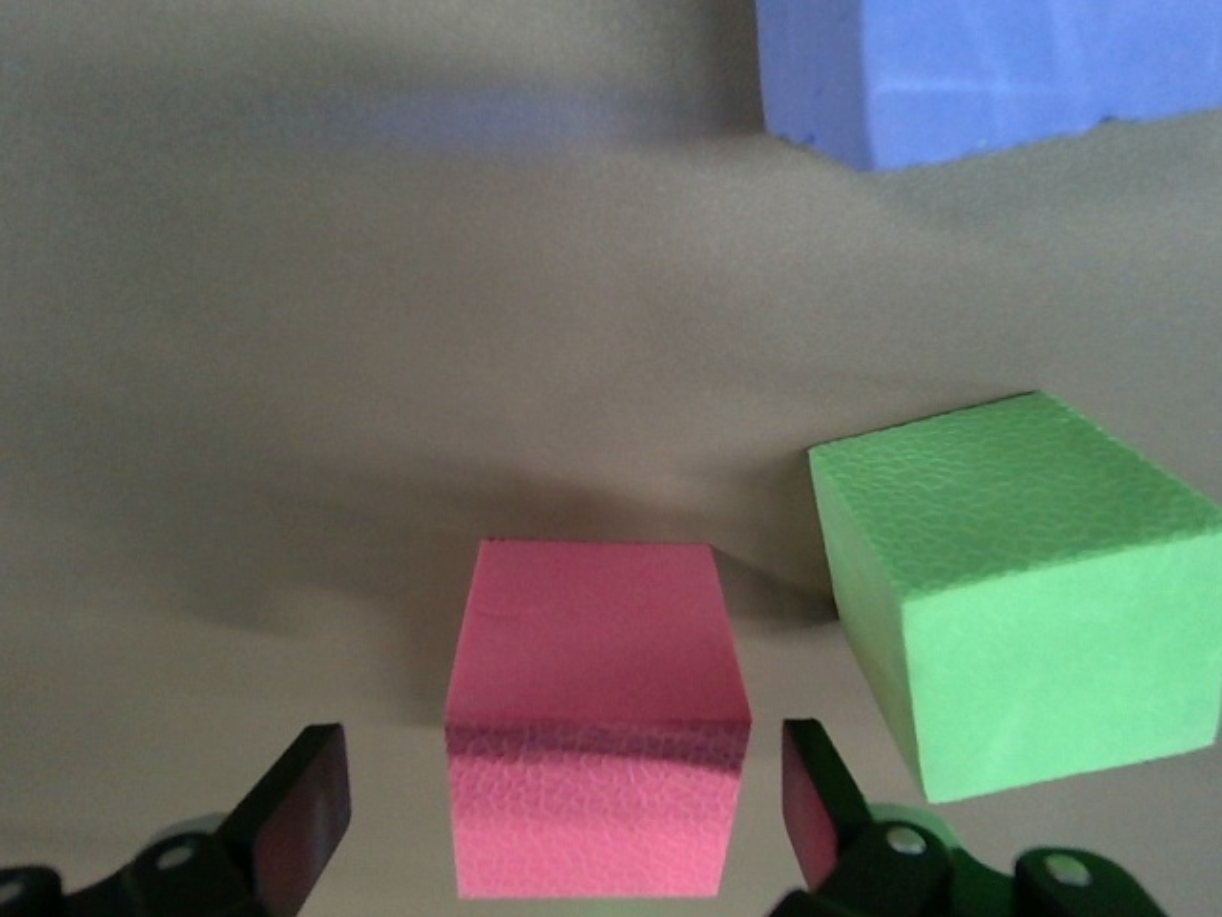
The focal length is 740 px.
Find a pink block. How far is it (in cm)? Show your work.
Pixel: (600, 715)
Endpoints: (447, 719), (749, 719)
Size in pixels = 749 − 447 = 302 px
Actual size ≈ 5.6 cm
Distance = focal length × actual size ÷ size in pixels = 740 × 5.6 ÷ 302 = 13.7 cm
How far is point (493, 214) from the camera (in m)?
0.151
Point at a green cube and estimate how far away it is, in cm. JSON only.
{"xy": [1028, 574], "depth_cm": 12.7}
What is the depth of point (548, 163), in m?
0.147
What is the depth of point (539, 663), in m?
0.150
